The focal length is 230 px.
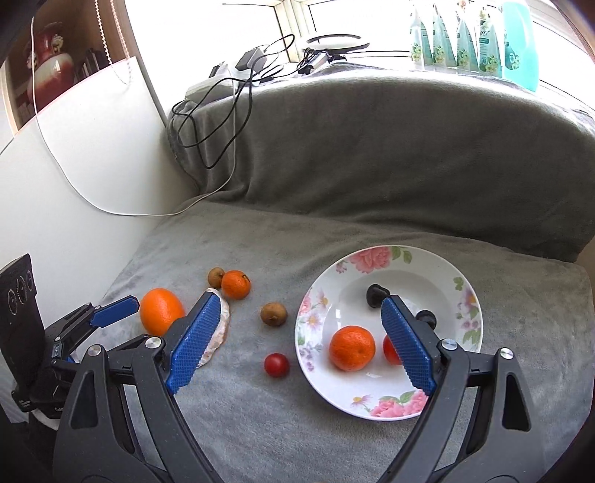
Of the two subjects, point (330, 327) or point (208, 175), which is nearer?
point (330, 327)

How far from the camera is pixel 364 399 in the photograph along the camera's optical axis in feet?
0.480

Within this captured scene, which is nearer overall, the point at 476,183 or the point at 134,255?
the point at 476,183

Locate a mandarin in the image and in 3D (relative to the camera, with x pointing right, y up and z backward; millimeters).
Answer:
(351, 347), at (43, -92, -168)

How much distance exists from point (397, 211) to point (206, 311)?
28.6cm

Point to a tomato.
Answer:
[391,349]

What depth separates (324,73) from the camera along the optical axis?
0.269 m

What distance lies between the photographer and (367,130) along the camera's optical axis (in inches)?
9.70

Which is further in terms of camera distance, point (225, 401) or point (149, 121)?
point (149, 121)

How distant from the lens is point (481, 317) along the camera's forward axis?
150 mm

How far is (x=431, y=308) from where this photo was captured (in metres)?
0.198

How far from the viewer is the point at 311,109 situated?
0.258m

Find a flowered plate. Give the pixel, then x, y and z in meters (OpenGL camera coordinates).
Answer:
(372, 266), at (0.080, -0.034, -0.240)

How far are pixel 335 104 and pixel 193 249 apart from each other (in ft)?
1.037

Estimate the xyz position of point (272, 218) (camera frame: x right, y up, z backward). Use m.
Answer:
(-0.044, 0.027, -0.371)

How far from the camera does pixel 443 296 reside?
0.638 ft

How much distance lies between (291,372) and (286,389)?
1.9cm

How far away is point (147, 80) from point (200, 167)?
0.252m

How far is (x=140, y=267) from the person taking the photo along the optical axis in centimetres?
36.9

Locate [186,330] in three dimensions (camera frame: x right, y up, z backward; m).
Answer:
(-0.045, -0.038, -0.078)
